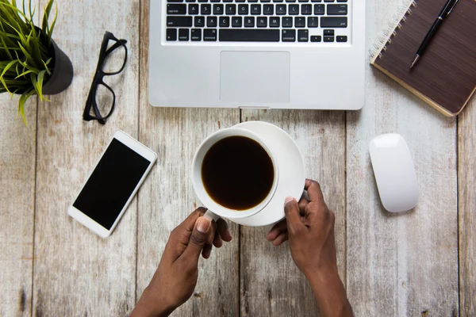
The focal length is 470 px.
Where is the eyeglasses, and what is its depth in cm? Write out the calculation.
Position in the image: (98, 82)
Edge pixels: (95, 119), (114, 36)
Apparent size = √((114 − 95)² + (119 − 36)²) = 85 px
Real size ≈ 12.9 cm
Distance = focal length × real size / apparent size = 470 × 12.9 / 85 = 71.3 cm
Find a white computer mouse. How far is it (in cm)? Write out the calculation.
Position in the image: (394, 173)
Edge pixels: (385, 134), (404, 211)
Apparent size = √((404 − 385)² + (211 − 134)²) = 79 px
Real size ≈ 11.3 cm
Distance = focal length × real size / apparent size = 470 × 11.3 / 79 = 67.2 cm
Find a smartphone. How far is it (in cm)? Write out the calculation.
Position in the image: (113, 184)
Edge pixels: (87, 227), (138, 141)
Apparent size = √((138 − 87)² + (227 − 141)²) = 100 px
Real size ≈ 14.9 cm
Distance = focal length × real size / apparent size = 470 × 14.9 / 100 = 70.0 cm
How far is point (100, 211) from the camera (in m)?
0.706
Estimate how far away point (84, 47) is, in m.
0.716
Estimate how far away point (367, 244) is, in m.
0.699
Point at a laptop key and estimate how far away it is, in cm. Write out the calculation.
Position in the image: (249, 35)
Edge pixels: (220, 35), (278, 35)
Apparent size = 278 − 220 = 58 px
Real size ≈ 8.3 cm
Distance = focal length × real size / apparent size = 470 × 8.3 / 58 = 67.3 cm
